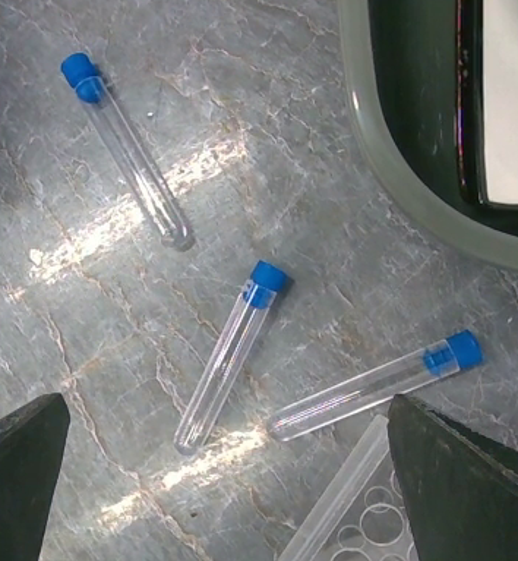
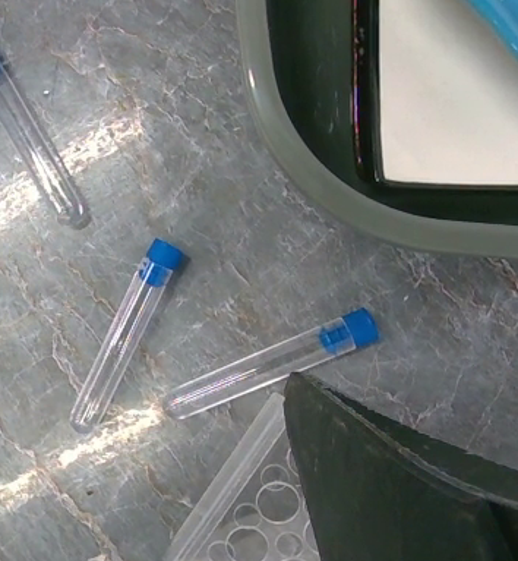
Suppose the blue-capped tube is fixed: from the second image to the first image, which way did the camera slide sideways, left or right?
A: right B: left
B
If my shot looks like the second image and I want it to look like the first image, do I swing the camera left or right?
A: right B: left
B
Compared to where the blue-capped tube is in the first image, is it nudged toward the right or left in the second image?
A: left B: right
A
